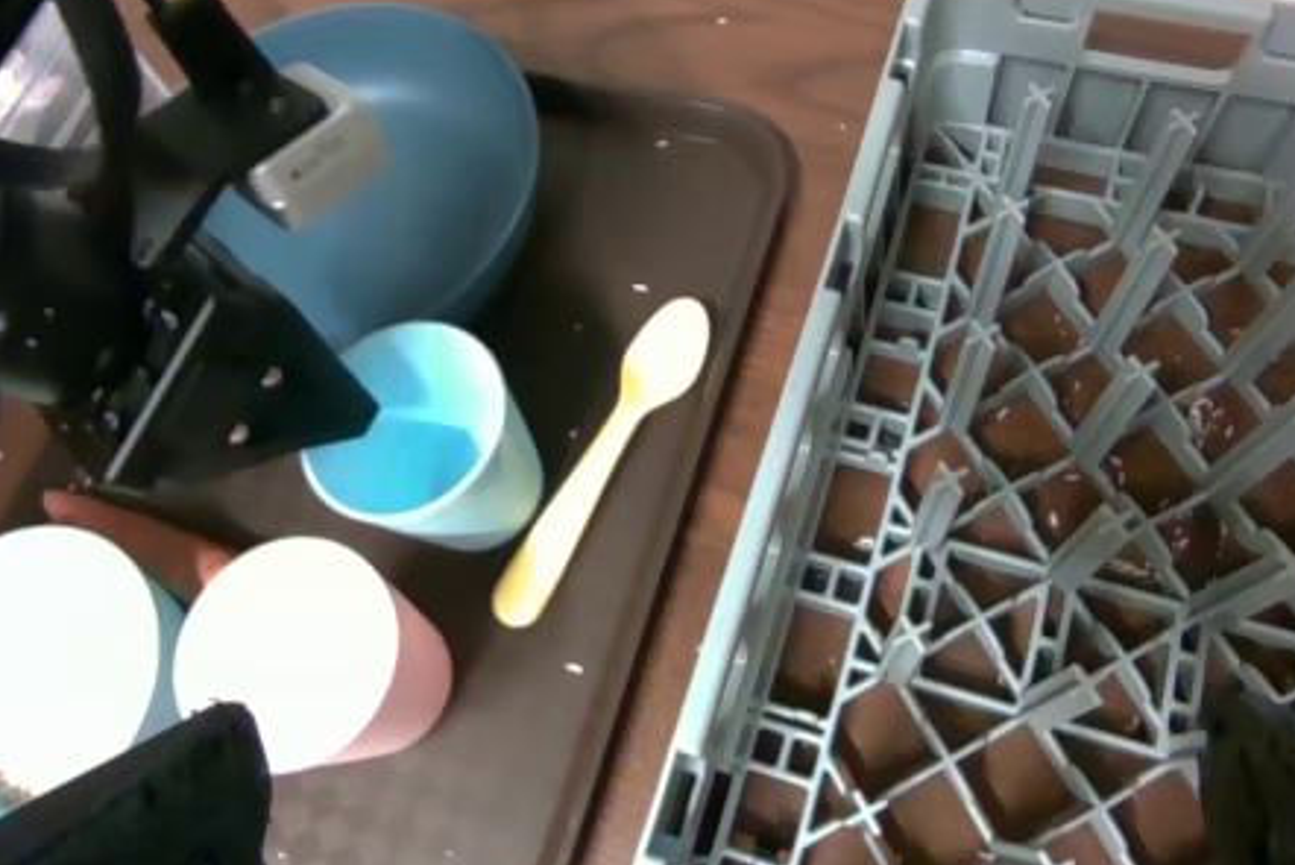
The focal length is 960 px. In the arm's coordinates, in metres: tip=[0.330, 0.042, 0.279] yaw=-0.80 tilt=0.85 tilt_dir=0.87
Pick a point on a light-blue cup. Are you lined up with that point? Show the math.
Light-blue cup: pixel (414, 464)
Where the gripper would land if it went straight down: (796, 836)
Error right in the picture: about -0.146 m
Error up in the picture: about 0.134 m
Picture right, in the arm's axes = (cos(yaw), sin(yaw)) = (cos(-0.80), sin(-0.80)) = (0.697, -0.717)
Picture up, in the arm's axes = (-sin(yaw), cos(yaw)) = (0.717, 0.697)
Move = error right * picture right + error up * picture up = -0.146 * (0.697, -0.717) + 0.134 * (0.717, 0.697) = (-0.006, 0.198) m
Goal = tip + move = (0.330, 0.042) + (-0.006, 0.198) = (0.324, 0.240) m
Length of the move = sqrt((-0.006)^2 + 0.198^2) = 0.198 m
Lined up (within 0.02 m)? 0.198 >= 0.02, so no
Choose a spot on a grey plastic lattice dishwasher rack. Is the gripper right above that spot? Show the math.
Grey plastic lattice dishwasher rack: pixel (1214, 432)
Where the gripper would land if it went straight down: (796, 836)
Error right in the picture: about 0.176 m
Error up in the picture: about 0.154 m
Picture right, in the arm's axes = (cos(yaw), sin(yaw)) = (cos(-0.80), sin(-0.80)) = (0.697, -0.717)
Picture up, in the arm's axes = (-sin(yaw), cos(yaw)) = (0.717, 0.697)
Move = error right * picture right + error up * picture up = 0.176 * (0.697, -0.717) + 0.154 * (0.717, 0.697) = (0.233, -0.019) m
Goal = tip + move = (0.330, 0.042) + (0.233, -0.019) = (0.563, 0.023) m
Length of the move = sqrt(0.233^2 + (-0.019)^2) = 0.234 m
Lined up (within 0.02 m)? 0.234 >= 0.02, so no
